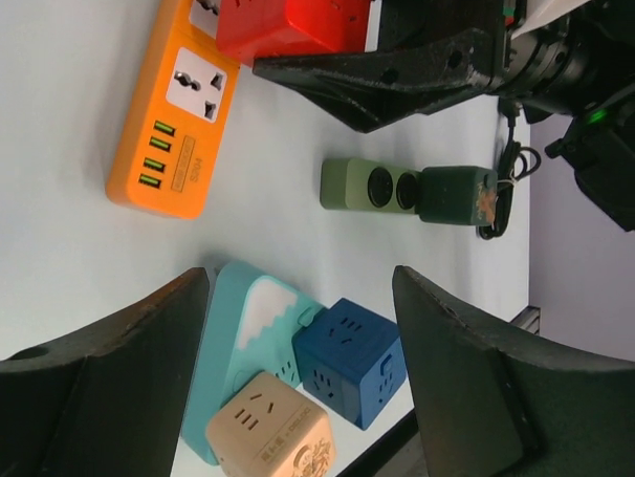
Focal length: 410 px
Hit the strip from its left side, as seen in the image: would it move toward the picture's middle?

Yes.

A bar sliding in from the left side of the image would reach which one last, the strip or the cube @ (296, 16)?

The cube.

